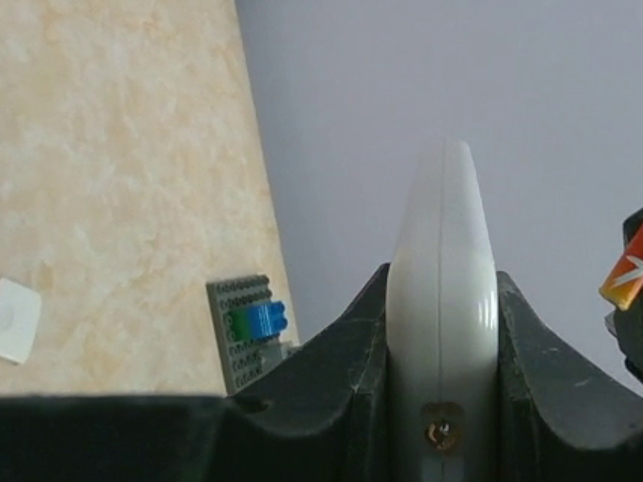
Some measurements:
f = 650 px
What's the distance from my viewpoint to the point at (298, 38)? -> around 96.3 centimeters
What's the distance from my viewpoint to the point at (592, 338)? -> around 82.8 centimeters
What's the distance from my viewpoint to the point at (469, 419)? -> around 9.3 centimeters
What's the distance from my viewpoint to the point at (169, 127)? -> around 69.3 centimeters
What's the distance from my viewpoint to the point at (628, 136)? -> around 80.7 centimeters
